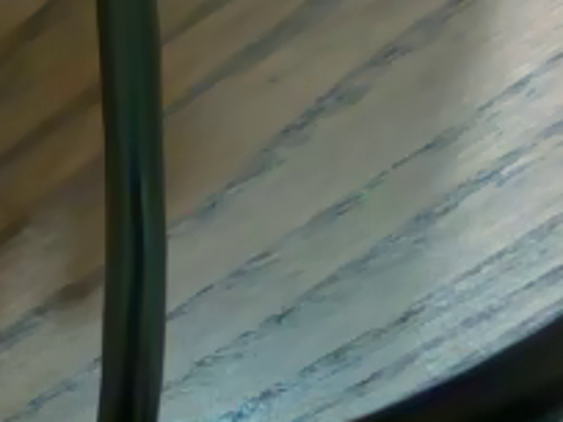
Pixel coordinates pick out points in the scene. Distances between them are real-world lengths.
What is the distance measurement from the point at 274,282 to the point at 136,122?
29 millimetres

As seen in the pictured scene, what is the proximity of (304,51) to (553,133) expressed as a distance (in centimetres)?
3.2

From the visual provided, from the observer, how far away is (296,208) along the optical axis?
0.116 meters

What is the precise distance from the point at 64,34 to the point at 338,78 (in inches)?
1.30

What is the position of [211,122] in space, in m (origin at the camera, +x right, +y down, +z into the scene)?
(-0.009, -0.011, 0.111)

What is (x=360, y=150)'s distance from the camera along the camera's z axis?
11.5 cm

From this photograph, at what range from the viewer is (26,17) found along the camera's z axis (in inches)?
4.05

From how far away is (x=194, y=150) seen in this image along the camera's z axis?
0.366 feet

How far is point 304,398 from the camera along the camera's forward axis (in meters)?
0.125

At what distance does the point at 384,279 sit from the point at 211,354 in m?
0.024

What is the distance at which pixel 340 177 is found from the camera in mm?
116

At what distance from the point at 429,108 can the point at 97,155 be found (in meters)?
0.040

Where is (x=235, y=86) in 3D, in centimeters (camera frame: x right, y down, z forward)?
(-0.6, -1.5, 11.0)

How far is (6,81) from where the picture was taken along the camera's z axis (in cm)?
10.5

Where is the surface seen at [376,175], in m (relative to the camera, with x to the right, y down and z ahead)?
(0.011, -0.004, 0.117)

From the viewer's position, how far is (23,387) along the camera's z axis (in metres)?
0.118

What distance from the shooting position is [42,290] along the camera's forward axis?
11.4 centimetres
